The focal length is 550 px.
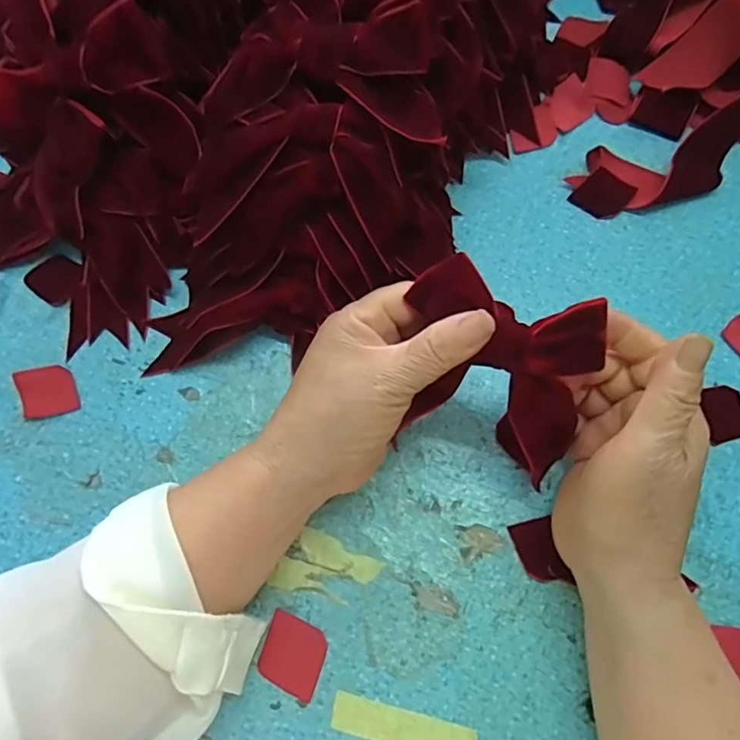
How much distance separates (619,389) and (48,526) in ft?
1.082

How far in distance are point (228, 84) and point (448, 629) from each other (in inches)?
12.75

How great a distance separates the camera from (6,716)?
22.1cm

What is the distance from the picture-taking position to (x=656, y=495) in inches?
9.14

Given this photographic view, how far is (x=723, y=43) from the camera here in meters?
0.374

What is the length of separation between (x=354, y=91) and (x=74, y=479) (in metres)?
0.277

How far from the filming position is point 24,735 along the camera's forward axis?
0.741 ft

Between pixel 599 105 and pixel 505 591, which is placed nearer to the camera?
pixel 505 591

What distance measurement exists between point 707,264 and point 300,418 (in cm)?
29.3

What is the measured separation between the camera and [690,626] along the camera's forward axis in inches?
9.41

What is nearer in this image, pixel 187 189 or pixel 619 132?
pixel 187 189

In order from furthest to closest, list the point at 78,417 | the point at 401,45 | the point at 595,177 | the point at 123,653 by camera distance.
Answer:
the point at 595,177
the point at 78,417
the point at 401,45
the point at 123,653

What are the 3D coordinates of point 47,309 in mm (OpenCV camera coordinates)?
(-215, -40, 363)

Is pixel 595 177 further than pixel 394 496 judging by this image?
Yes

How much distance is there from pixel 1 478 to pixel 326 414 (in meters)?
0.216

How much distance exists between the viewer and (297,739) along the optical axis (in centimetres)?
28.3

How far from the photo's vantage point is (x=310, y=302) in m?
0.331

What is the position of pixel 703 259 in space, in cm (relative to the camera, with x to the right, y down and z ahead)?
(22.2, -7.4, 36.4)

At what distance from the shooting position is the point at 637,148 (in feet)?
1.290

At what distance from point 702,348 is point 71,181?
35.0cm

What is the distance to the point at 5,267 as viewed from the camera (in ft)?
1.205

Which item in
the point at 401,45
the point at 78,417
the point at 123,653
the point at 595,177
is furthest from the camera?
the point at 595,177

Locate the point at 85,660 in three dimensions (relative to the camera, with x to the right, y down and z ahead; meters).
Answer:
(-0.125, 0.128, 0.240)
